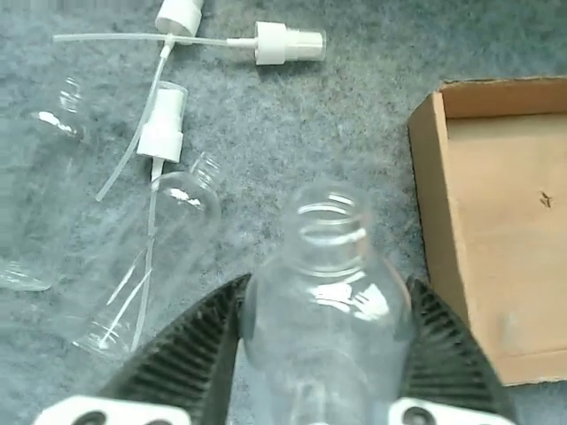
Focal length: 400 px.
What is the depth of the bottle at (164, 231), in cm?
21.9
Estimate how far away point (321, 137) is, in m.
0.242
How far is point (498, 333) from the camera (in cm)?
23.1
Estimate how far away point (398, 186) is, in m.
0.241
